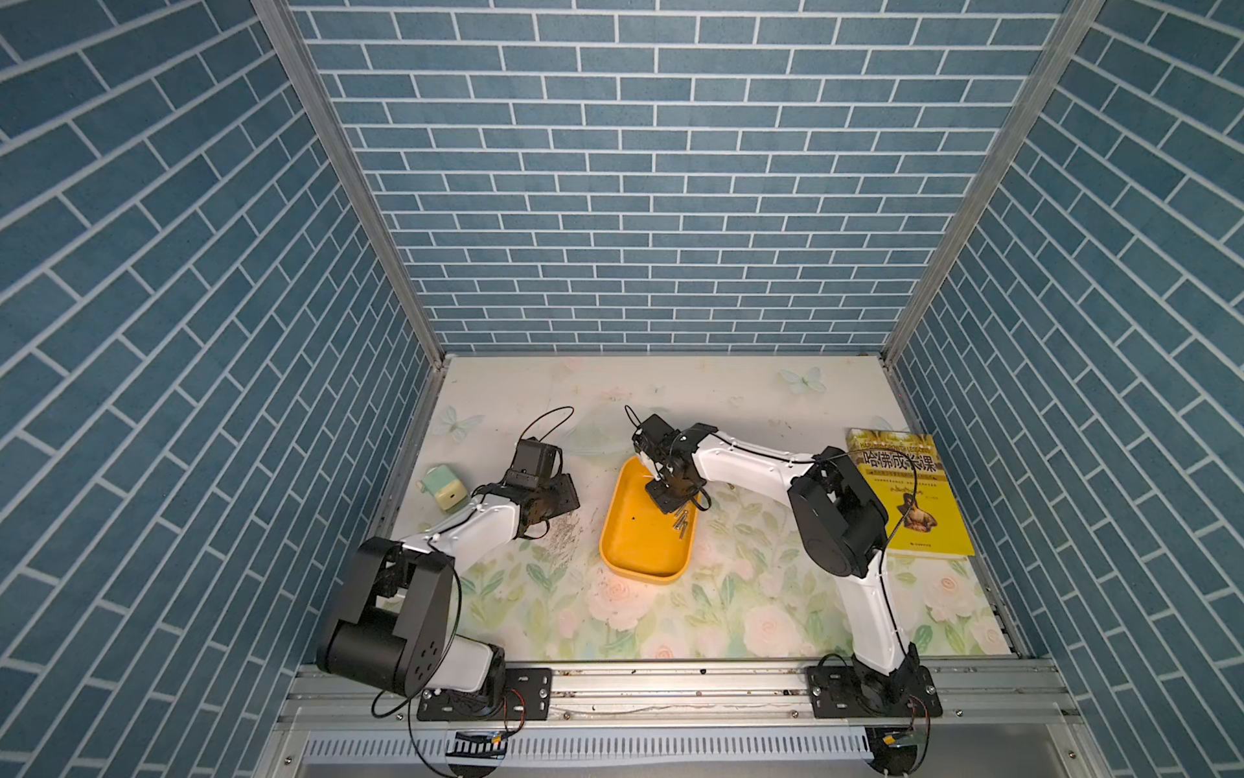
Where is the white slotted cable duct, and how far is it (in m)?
(319, 747), 0.709 m
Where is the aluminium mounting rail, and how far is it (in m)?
(972, 691), 0.770 m
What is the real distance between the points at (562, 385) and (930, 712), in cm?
93.1
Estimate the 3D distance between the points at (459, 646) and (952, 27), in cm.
113.5
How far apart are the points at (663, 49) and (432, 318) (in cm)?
78.8
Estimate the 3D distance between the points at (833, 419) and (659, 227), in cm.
58.8
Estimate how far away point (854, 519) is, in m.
0.562
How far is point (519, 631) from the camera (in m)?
0.814
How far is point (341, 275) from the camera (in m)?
0.885
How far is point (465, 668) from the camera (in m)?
0.595
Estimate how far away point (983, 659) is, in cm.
80.9
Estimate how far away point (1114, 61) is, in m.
0.690
